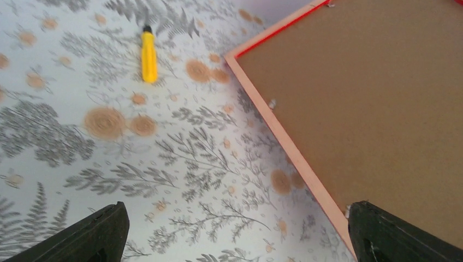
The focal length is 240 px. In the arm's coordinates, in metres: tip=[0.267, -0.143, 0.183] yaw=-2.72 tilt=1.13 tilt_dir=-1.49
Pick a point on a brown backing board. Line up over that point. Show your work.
Brown backing board: pixel (359, 70)
Going straight down, the gripper lands at: (130, 254)
Gap right in the picture ≈ 0.229 m
Gap up in the picture ≈ 0.237 m
Picture right, in the arm's axes = (cos(yaw), sin(yaw)) = (cos(-2.72), sin(-2.72)) = (-0.912, -0.409)
Picture up, in the arm's axes = (-sin(yaw), cos(yaw)) = (0.409, -0.912)
Move = gap right × picture right + gap up × picture up = 0.229 × (-0.912, -0.409) + 0.237 × (0.409, -0.912) = (-0.112, -0.310) m
New position = tip + move = (0.267, -0.143) + (-0.112, -0.310) = (0.155, -0.453) m
Length of the move = √((-0.112)² + (-0.310)²) = 0.330 m
Lined up before moving (within 0.02 m)? 0.330 ≥ 0.02, so no
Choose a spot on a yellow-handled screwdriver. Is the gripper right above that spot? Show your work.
Yellow-handled screwdriver: pixel (148, 52)
Going straight down, the gripper lands at: (130, 254)
Gap right in the picture ≈ -0.036 m, ignoring height (the point only appears right of the landing spot because of the viewpoint)
Gap up in the picture ≈ 0.242 m
Picture right, in the arm's axes = (cos(yaw), sin(yaw)) = (cos(-2.72), sin(-2.72)) = (-0.912, -0.409)
Picture up, in the arm's axes = (-sin(yaw), cos(yaw)) = (0.409, -0.912)
Move = gap right × picture right + gap up × picture up = -0.036 × (-0.912, -0.409) + 0.242 × (0.409, -0.912) = (0.132, -0.206) m
New position = tip + move = (0.267, -0.143) + (0.132, -0.206) = (0.399, -0.349) m
Length of the move = √(0.132² + (-0.206)²) = 0.245 m
Lined up (within 0.02 m)? 0.245 ≥ 0.02, so no
